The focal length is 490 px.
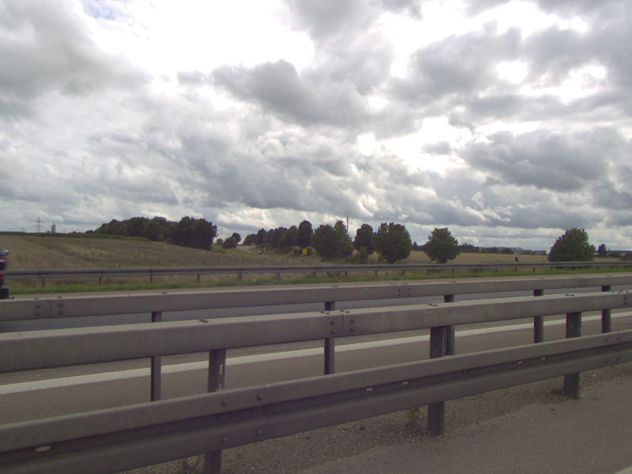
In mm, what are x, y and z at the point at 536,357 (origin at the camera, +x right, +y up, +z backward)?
(1859, -991, -4370)

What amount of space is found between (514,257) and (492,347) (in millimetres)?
27318

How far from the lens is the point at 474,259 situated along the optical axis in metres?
30.4

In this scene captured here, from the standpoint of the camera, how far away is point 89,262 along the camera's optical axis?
9082mm

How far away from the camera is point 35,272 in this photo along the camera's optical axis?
8412 mm

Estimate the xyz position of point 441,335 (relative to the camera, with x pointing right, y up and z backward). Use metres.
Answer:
(1.65, -1.26, -6.68)

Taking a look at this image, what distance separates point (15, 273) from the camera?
8.20 metres

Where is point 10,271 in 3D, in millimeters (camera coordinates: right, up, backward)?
(-5448, -597, -8166)

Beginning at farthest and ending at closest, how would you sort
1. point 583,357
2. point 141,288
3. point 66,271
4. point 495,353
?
point 66,271 → point 495,353 → point 583,357 → point 141,288

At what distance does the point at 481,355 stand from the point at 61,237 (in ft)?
24.3

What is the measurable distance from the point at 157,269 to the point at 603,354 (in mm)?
16412

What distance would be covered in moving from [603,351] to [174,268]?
16.5m

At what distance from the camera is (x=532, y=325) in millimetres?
7895

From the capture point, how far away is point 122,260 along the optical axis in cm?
944

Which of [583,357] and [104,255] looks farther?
[104,255]

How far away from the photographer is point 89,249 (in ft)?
30.0

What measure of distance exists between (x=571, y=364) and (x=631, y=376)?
1947 mm

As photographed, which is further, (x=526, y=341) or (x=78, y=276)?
(x=78, y=276)

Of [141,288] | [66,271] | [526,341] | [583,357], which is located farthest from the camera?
[66,271]

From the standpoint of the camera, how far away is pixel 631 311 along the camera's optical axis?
11594mm

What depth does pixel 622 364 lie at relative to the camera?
644cm

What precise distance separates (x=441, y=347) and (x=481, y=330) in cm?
212

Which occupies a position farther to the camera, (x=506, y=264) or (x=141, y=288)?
(x=506, y=264)
